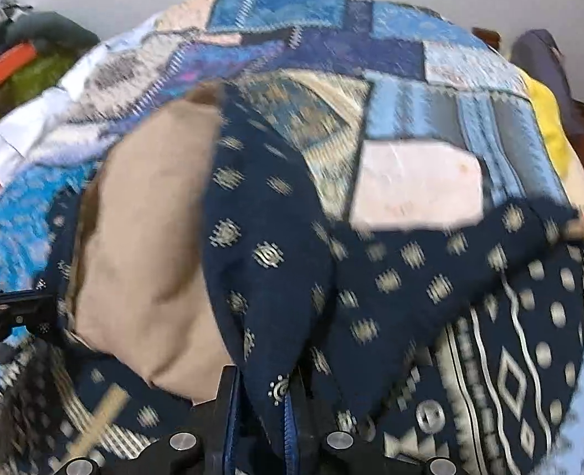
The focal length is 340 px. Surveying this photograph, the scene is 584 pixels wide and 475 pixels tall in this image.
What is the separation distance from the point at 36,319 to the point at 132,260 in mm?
105

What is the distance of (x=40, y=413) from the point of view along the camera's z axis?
0.540ft

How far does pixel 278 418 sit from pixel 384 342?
0.199 feet

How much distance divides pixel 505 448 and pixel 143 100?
0.566 metres

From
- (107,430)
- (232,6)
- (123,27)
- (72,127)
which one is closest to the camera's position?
(107,430)

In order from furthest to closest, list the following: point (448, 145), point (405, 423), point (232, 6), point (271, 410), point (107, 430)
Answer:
point (232, 6), point (448, 145), point (107, 430), point (405, 423), point (271, 410)

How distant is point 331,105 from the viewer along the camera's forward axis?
11.11 inches

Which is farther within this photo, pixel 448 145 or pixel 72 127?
pixel 72 127

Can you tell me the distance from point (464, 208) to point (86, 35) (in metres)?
1.775

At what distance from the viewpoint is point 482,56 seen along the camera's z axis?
35.0 cm

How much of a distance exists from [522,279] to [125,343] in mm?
199

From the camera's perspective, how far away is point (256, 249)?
12.3cm

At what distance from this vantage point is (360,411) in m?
0.123

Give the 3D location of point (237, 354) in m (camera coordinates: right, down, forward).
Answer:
(-0.018, 0.040, 0.111)

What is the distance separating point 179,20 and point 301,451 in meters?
0.731

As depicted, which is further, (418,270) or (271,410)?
(418,270)

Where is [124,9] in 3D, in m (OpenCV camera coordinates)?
(-0.719, -1.095, 1.172)

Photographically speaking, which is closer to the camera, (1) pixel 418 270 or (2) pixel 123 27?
(1) pixel 418 270

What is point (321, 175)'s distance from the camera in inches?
9.78

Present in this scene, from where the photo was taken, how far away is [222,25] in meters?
0.541

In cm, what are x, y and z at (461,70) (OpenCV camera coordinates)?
(20.2, -20.4, 33.4)

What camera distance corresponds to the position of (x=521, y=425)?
0.103 metres

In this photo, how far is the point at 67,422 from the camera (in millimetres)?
154
